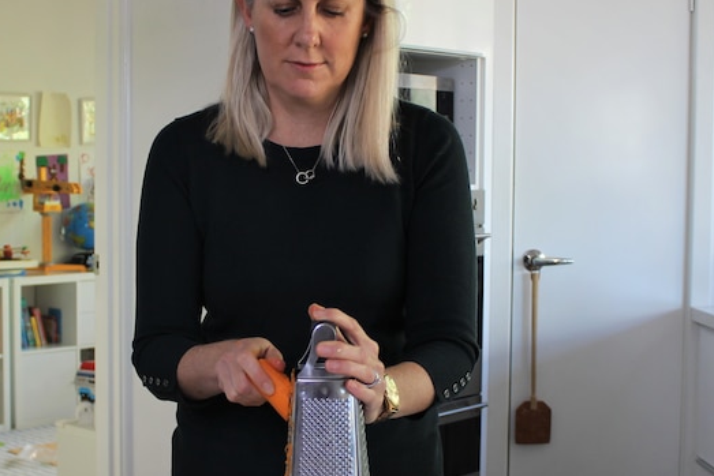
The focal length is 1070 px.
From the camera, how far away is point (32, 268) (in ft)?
18.4

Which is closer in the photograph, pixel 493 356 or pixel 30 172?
pixel 493 356

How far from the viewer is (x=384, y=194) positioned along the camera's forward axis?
1.47 meters

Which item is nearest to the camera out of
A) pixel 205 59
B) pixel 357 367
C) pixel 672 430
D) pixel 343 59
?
pixel 357 367

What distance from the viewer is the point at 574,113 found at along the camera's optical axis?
129 inches

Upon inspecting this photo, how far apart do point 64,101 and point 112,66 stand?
9.77 ft

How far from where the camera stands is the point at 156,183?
1486 millimetres

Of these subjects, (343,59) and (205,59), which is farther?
(205,59)

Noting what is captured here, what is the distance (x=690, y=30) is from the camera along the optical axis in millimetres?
3319

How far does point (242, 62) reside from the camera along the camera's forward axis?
1.50 meters

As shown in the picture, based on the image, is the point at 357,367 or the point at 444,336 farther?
the point at 444,336

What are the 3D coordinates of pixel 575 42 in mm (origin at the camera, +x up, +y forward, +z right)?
(590, 3253, 658)

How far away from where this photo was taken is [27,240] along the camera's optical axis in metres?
5.79

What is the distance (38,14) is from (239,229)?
4829mm

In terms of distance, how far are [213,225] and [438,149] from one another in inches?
13.1

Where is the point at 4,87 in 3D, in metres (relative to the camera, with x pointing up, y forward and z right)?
(0.82, 5.68, -1.91)

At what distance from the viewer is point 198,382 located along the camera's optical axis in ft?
4.44

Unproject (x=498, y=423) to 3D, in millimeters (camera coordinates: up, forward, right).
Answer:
(-560, 3272, 427)

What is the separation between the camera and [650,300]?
3.37m

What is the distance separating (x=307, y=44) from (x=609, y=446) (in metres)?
2.35

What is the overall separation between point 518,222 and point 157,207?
6.33ft

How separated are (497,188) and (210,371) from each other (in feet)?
6.56

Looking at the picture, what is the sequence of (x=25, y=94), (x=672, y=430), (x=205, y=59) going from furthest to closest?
(x=25, y=94) > (x=672, y=430) > (x=205, y=59)
